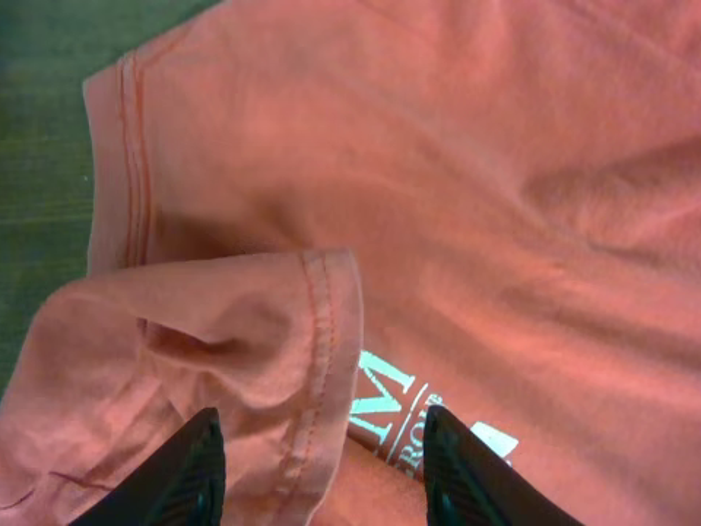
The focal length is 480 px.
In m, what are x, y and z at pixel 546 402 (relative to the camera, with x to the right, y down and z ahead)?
(0.067, 0.047, 0.164)

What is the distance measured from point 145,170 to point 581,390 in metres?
0.17

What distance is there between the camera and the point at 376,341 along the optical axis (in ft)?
0.54

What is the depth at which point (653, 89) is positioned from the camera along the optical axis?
177 millimetres

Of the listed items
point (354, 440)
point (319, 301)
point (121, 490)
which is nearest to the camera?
point (121, 490)

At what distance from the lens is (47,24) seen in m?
0.18

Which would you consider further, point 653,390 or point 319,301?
point 653,390

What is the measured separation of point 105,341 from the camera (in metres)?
0.15

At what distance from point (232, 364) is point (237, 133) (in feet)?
0.27

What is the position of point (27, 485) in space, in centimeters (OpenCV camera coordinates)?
(-9.9, 6.8, 13.8)

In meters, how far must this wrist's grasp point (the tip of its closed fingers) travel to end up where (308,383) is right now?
0.04

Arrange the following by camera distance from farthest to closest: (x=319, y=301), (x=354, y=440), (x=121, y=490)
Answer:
(x=354, y=440) → (x=319, y=301) → (x=121, y=490)

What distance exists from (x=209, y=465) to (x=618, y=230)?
153 mm

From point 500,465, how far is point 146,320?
121 mm

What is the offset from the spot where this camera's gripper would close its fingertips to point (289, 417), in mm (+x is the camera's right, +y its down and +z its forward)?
(-12, 11, 42)

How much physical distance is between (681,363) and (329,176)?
5.35 inches

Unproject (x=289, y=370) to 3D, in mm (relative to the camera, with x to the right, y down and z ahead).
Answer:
(-18, 31, 137)

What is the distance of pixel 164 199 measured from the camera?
16.9 cm

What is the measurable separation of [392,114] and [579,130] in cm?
6.9

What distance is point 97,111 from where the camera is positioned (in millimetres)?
171

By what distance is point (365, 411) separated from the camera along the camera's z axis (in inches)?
6.43

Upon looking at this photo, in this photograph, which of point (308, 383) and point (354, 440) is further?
point (354, 440)

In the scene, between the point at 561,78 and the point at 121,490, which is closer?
the point at 121,490

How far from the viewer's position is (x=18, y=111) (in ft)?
0.58

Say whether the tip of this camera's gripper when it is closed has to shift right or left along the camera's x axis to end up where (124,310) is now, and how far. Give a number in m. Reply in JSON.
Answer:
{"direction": "left", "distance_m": 0.064}

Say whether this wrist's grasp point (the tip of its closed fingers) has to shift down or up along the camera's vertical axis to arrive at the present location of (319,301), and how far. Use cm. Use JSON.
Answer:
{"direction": "up", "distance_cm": 2.3}

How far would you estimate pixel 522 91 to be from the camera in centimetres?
17.7
